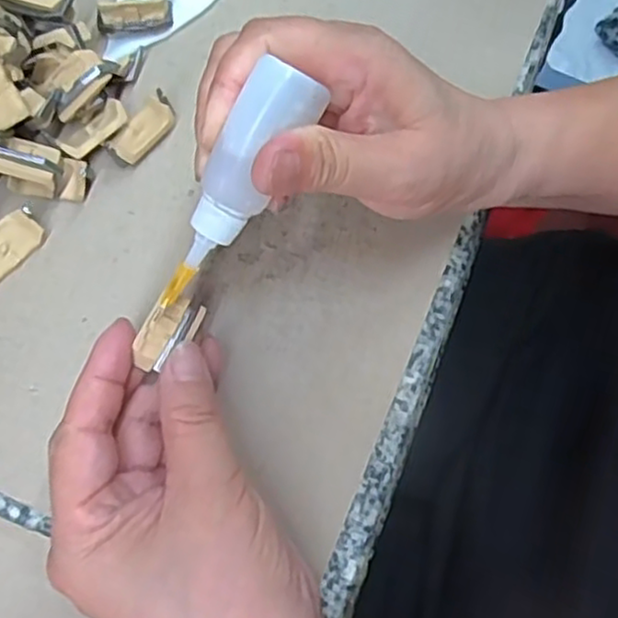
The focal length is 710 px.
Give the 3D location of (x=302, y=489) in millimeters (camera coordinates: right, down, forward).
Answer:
(-3, 69, 284)

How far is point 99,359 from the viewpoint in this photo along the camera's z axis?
0.792 ft

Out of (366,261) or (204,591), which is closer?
(204,591)

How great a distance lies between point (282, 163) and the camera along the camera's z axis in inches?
8.34

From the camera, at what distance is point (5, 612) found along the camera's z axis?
10.52 inches

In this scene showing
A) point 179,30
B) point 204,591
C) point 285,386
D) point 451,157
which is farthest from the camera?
point 179,30

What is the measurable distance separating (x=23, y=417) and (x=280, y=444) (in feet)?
0.332

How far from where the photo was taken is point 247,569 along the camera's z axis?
22.0cm

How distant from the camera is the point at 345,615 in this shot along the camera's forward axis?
27.6 centimetres

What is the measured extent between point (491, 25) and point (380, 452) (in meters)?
0.215

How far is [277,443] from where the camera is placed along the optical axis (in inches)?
11.29

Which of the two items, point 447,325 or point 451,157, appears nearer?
point 451,157

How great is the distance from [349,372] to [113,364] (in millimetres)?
98

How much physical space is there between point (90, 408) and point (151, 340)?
31 millimetres

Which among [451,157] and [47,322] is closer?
[451,157]

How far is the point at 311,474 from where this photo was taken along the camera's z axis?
11.24 inches

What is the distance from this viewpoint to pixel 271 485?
0.931ft

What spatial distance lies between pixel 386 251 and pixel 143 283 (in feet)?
0.342

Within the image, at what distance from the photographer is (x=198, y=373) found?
9.75 inches

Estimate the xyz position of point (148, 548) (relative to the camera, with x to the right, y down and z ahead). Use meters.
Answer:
(-0.048, 0.070, 0.219)

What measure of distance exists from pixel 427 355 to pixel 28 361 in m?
0.162

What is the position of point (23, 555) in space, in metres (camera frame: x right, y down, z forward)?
(-0.105, 0.090, 0.270)

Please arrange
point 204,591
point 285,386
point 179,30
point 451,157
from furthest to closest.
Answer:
point 179,30 → point 285,386 → point 451,157 → point 204,591
